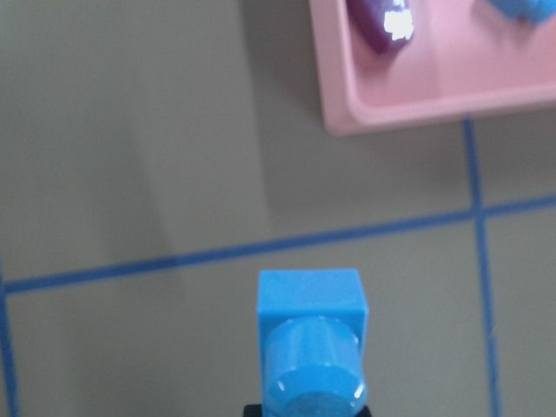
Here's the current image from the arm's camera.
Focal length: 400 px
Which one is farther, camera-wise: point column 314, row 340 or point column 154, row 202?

point column 154, row 202

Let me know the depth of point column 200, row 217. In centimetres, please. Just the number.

35.0

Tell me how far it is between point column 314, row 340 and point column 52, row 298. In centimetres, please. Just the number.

28.9

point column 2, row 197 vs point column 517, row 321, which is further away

point column 517, row 321

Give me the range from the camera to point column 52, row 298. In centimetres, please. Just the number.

33.5

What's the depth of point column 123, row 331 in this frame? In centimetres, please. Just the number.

34.2

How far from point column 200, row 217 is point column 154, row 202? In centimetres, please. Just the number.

4.1

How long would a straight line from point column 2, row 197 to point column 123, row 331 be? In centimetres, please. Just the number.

14.9

